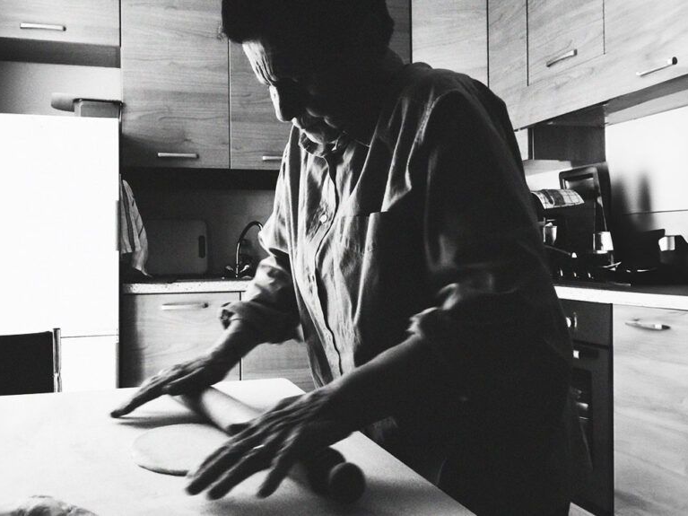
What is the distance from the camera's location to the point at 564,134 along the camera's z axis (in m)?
2.65

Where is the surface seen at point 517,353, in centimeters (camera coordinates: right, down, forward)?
(18, 10, 70)

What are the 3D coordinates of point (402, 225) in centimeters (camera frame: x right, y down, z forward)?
(7, -4, 76)

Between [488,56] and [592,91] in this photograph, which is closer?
[592,91]

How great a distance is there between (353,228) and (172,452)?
0.34 metres

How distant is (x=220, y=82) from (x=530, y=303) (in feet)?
8.36

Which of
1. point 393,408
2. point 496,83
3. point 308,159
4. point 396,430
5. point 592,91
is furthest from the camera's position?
point 496,83

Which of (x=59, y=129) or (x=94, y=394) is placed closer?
(x=94, y=394)

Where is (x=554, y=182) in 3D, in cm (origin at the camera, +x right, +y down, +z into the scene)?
(91, -32, 290)

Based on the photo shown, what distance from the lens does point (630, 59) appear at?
6.96ft

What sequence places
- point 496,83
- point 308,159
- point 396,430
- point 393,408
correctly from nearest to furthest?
1. point 393,408
2. point 396,430
3. point 308,159
4. point 496,83

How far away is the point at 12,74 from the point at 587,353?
8.82 feet

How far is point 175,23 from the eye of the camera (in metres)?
2.88

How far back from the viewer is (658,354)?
1770mm

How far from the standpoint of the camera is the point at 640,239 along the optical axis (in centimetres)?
247

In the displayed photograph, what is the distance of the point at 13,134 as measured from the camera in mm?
2409

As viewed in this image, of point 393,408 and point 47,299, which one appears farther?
point 47,299

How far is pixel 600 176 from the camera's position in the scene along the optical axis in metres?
2.61

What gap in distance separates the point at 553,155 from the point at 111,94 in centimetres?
202

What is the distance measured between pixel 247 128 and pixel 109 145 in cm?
68

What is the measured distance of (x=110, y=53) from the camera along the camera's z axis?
293 centimetres

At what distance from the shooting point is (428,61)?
3039mm

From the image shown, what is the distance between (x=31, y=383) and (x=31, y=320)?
80cm
